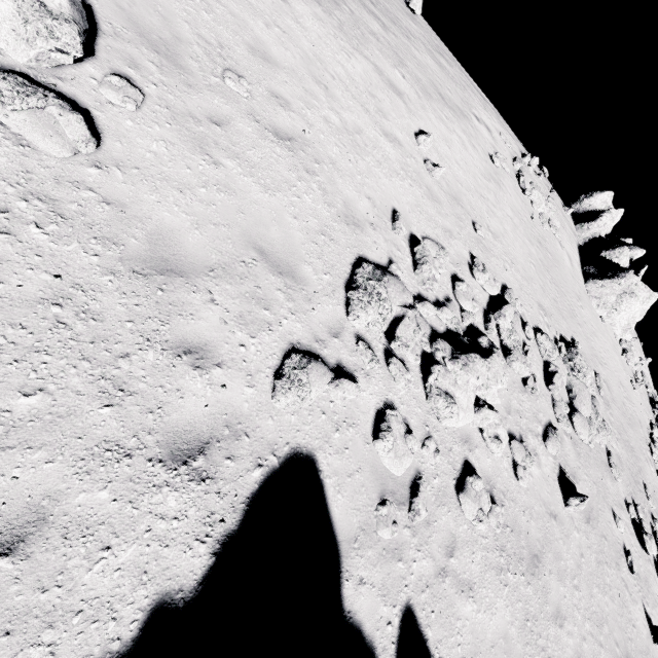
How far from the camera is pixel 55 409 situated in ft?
9.75

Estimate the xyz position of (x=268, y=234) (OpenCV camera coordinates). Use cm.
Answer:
(-99, -155, 543)

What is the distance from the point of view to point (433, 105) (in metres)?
13.1

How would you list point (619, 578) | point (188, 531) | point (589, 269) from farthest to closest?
1. point (589, 269)
2. point (619, 578)
3. point (188, 531)

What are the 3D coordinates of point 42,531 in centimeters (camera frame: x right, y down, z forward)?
(-232, 164, 267)

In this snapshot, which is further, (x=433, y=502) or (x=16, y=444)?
(x=433, y=502)

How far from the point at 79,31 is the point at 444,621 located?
953cm

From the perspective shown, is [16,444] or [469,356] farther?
[469,356]

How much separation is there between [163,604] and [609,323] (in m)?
27.0

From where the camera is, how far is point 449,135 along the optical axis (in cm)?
1313

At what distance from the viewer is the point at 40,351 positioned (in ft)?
10.0

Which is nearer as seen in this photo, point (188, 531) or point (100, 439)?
point (100, 439)

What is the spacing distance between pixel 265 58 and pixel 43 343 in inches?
297

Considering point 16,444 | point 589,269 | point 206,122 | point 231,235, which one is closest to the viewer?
point 16,444

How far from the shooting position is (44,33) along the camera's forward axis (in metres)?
3.86

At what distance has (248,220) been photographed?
17.3 ft

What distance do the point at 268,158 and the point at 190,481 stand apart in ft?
18.1

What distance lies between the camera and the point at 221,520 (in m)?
3.51

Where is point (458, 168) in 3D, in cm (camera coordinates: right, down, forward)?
(487, -608, 1243)

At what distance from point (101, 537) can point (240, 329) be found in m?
2.53

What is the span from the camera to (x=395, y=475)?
210 inches

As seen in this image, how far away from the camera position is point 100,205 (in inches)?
153

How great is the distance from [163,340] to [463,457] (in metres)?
5.99
